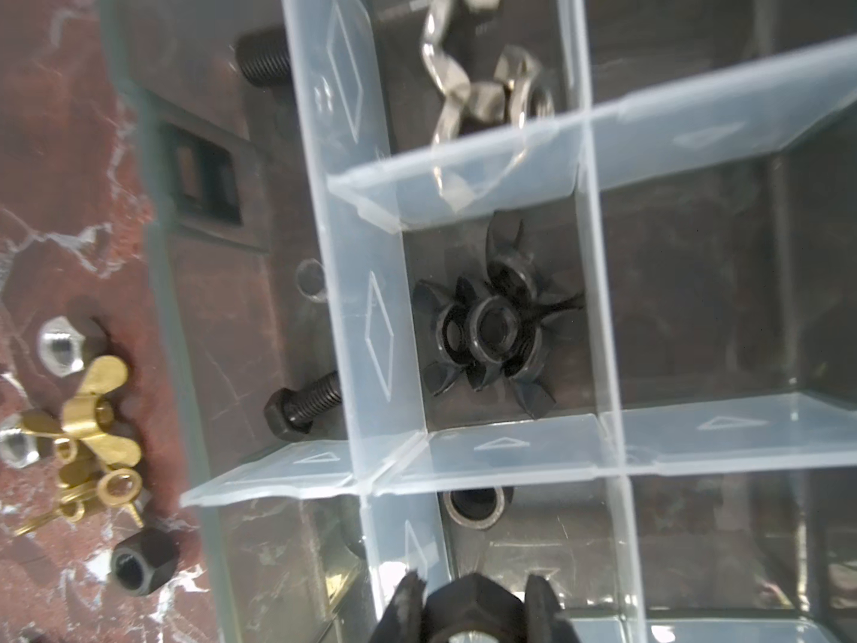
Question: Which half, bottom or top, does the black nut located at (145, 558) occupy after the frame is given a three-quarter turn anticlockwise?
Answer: Top

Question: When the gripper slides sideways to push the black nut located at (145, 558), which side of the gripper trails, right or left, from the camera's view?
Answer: Right

